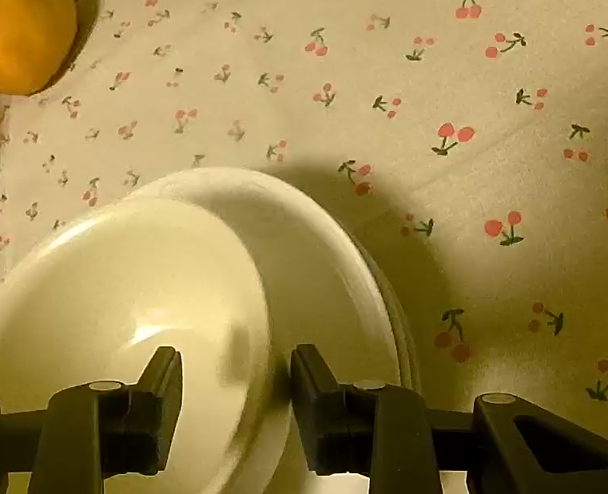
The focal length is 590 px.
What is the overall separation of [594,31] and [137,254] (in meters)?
0.186

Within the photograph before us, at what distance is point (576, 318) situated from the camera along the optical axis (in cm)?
17.7

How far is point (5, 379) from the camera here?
6.94 inches

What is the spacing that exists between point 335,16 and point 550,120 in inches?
4.81

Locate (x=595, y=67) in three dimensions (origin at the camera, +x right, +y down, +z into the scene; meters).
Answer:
(0.110, -0.065, 0.197)

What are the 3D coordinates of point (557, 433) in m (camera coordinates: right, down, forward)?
(0.038, 0.028, 0.080)

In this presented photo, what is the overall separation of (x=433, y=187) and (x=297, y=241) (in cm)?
7.2

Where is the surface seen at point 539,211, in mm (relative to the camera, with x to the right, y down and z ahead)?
(81, -11, 194)

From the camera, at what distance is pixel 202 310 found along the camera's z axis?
183 mm

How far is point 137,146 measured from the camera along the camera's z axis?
313 mm

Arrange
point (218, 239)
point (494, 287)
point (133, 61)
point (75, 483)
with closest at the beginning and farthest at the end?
point (75, 483) → point (218, 239) → point (494, 287) → point (133, 61)

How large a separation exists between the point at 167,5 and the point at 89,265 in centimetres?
23.0

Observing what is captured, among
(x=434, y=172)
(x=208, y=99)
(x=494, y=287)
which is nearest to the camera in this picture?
(x=494, y=287)

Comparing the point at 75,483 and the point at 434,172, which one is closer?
the point at 75,483

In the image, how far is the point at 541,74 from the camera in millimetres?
209

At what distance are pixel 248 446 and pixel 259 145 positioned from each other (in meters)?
0.172

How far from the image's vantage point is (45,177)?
1.144ft

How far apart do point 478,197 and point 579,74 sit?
0.062m

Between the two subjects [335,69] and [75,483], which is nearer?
[75,483]

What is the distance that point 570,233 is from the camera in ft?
0.611

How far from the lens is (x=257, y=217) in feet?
0.595

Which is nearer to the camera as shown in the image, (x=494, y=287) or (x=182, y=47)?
(x=494, y=287)

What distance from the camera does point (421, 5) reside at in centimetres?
24.9
